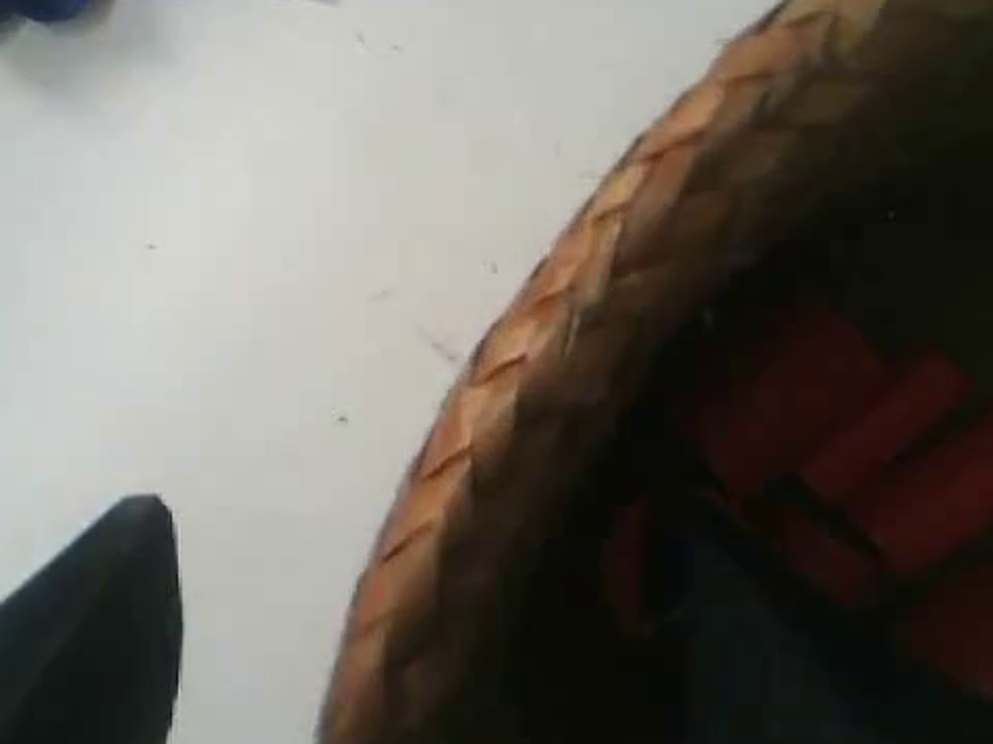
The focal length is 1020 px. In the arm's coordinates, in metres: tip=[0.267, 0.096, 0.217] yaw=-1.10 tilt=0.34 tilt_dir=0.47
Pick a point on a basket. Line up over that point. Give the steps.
Basket: at (865, 54)
Where the gripper would land: (408, 565)
Gap right in the image: about 0.041 m
Gap up in the image: about 0.054 m
Image right, in the arm's axes = (cos(yaw), sin(yaw)) = (cos(-1.10), sin(-1.10)) = (0.454, -0.891)
Image up, in the arm's axes = (-sin(yaw), cos(yaw)) = (0.891, 0.454)
Move = gap right * image right + gap up * image up = 0.041 * (0.454, -0.891) + 0.054 * (0.891, 0.454) = (0.067, -0.012) m
Target = tip + move = (0.267, 0.096) + (0.067, -0.012) = (0.334, 0.084) m
Distance to move = sqrt(0.067^2 + (-0.012)^2) = 0.068 m
Already lined up (within 0.02 m)? 0.068 >= 0.02, so no
